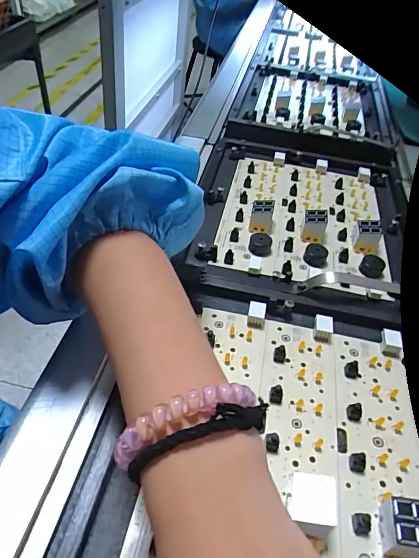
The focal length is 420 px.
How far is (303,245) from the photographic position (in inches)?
16.62

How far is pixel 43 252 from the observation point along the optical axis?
21.4cm

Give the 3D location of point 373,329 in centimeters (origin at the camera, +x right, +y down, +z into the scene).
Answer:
(13.4, 4.1, 34.5)

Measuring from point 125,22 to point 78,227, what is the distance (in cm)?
94.4

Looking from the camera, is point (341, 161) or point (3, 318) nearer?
point (341, 161)

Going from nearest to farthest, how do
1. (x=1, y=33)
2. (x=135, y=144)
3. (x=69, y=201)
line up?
(x=69, y=201) → (x=135, y=144) → (x=1, y=33)

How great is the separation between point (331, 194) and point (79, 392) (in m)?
0.361

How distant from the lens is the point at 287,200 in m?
0.479

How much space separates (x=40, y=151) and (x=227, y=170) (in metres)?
0.295

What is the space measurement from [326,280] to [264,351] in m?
0.079

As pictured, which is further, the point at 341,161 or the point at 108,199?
the point at 341,161

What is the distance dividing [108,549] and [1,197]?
0.631 ft

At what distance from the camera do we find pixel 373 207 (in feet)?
1.622

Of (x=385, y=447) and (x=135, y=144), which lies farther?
(x=385, y=447)

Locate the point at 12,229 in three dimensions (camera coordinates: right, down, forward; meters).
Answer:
(-0.107, -0.027, 0.231)

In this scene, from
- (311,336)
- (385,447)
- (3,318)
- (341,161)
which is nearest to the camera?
(385,447)

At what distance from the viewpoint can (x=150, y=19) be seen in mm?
1106

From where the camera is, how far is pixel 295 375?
30.6 centimetres

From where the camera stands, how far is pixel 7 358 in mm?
1153

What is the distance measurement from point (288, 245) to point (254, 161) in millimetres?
174

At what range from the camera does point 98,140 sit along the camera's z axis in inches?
9.77

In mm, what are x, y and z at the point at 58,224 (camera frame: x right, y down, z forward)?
(-77, -28, 217)

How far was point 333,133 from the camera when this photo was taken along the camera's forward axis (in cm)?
60.8
